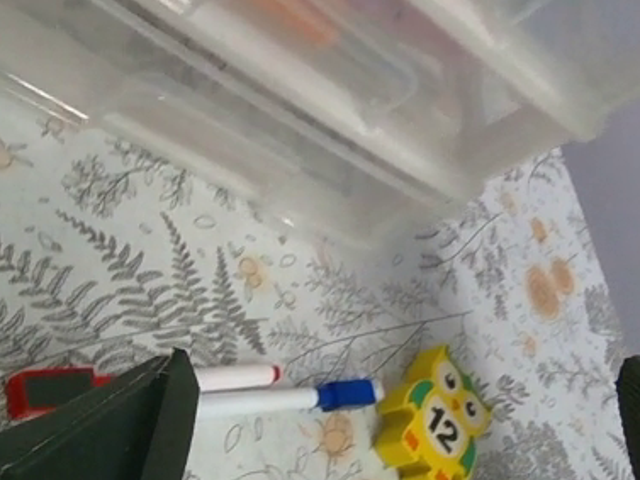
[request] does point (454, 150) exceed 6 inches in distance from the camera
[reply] yes
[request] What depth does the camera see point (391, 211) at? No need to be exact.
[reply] The depth is 35 centimeters.
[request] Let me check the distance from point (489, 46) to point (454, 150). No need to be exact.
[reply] It comes to 8 centimeters.
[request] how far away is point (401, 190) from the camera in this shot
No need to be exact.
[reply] Around 32 centimeters.
